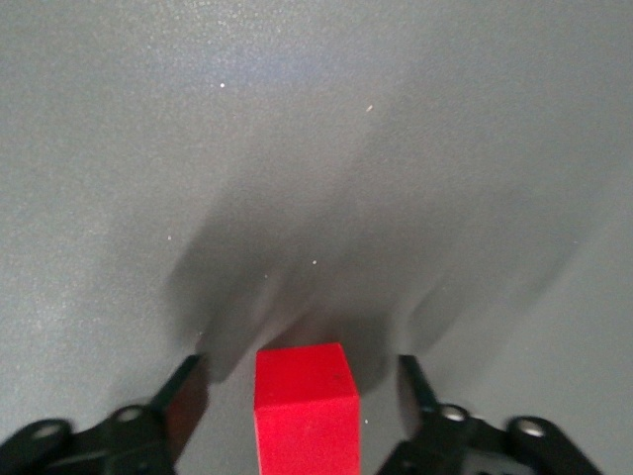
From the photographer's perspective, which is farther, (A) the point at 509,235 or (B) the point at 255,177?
(A) the point at 509,235

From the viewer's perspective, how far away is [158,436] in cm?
9.8

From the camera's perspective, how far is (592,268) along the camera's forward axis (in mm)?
167

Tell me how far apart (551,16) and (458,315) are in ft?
0.388

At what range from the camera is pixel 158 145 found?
0.423ft

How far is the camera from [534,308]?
6.62 inches

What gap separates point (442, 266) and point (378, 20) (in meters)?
0.095

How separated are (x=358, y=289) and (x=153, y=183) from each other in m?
0.086

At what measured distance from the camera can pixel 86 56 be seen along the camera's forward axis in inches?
4.68

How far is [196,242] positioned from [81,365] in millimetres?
66

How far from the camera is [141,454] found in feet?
0.286

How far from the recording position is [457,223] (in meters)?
0.152

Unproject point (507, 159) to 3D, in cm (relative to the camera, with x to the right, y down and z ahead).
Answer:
(7.4, -3.1, 14.8)

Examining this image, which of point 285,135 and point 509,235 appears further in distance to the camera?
point 509,235

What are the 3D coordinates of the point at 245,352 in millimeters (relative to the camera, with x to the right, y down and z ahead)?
(-30, 46, 154)

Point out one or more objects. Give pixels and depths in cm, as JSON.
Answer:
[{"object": "red cube", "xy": [305, 408], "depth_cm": 12.2}]

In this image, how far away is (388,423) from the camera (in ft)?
0.568
